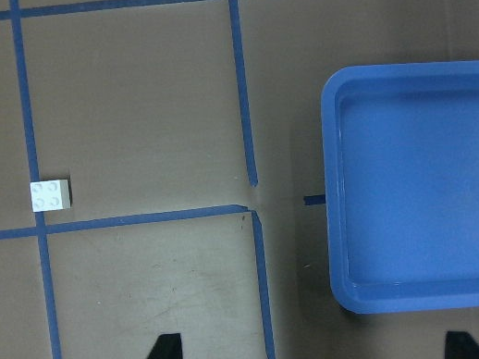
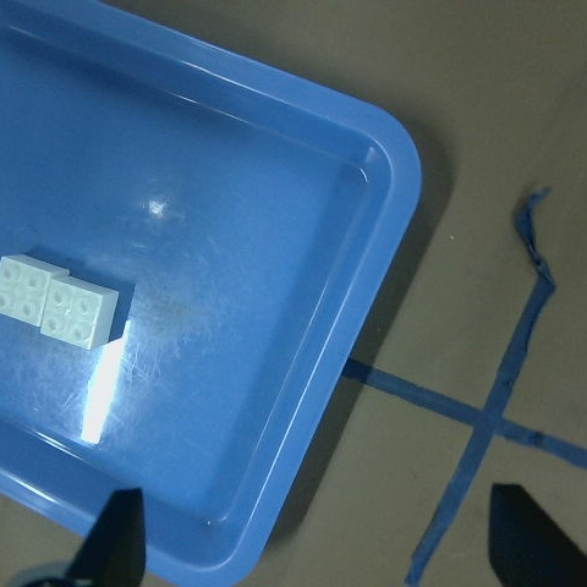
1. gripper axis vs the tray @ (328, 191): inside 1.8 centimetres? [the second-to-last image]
nope
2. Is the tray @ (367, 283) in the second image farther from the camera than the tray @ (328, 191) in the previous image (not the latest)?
nope
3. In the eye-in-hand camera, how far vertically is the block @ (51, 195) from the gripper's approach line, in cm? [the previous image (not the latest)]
1.0 up
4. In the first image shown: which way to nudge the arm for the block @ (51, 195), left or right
left
